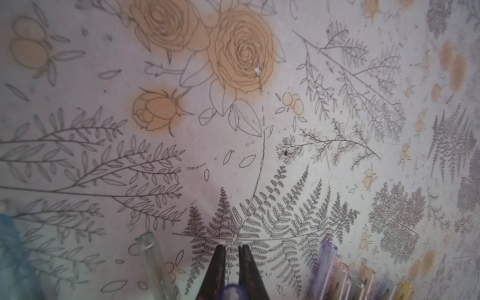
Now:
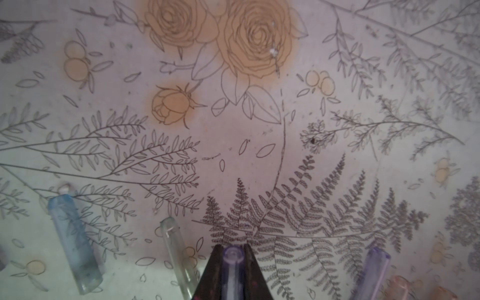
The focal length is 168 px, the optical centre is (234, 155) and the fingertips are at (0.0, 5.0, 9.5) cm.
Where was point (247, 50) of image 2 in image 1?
[235, 65]
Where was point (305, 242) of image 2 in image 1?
[276, 243]
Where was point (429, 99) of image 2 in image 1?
[362, 124]
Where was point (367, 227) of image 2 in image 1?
[321, 225]
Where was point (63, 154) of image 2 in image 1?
[1, 161]
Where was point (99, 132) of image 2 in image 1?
[59, 134]
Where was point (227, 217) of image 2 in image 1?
[209, 226]
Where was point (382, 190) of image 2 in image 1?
[332, 194]
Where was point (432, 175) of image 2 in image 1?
[362, 182]
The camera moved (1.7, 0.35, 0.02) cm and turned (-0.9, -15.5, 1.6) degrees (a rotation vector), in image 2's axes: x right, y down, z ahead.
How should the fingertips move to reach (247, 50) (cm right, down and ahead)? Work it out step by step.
Same point in image 1: (235, 65)
Lens distortion: small
With the camera's turn undone = (235, 65) rotated by (0.9, 15.5, -1.6) degrees = (279, 57)
Disparity in x = 279 - 247 = 32 px
Pixels from centre = 279 - 234 = 45 px
Depth = (focal length × move right - pixels from centre × move ahead) / disparity = (168 × 1.7 - 45 × 0.02) / 32 = (285.6 - 0.9) / 32 = 284.7 / 32 = 8.9 cm
Right of the camera ≈ 0.7 cm
Down from the camera ≈ -5.2 cm
From the fingertips = (right, down, depth) - fingertips = (0.7, -5.2, 8.9) - (0.0, 5.0, 9.5) = (0.7, -10.2, -0.6) cm
Between the fingers? no
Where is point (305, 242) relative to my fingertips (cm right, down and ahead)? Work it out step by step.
Same point in image 1: (276, 243)
Lens distortion: small
With the camera's turn undone = (276, 243) rotated by (0.9, 15.5, -1.6) degrees = (331, 248)
Disparity in x = 331 - 305 = 26 px
Pixels from centre = 331 - 234 = 97 px
Depth = (focal length × move right - pixels from centre × move ahead) / disparity = (168 × 1.7 - 97 × 0.02) / 26 = (285.6 - 1.94) / 26 = 283.66 / 26 = 10.9 cm
Right of the camera ≈ 4.7 cm
Down from the camera ≈ 5.3 cm
From the fingertips = (right, down, depth) - fingertips = (4.7, 5.3, 10.9) - (0.0, 5.0, 9.5) = (4.7, 0.3, 1.4) cm
Between the fingers? maybe
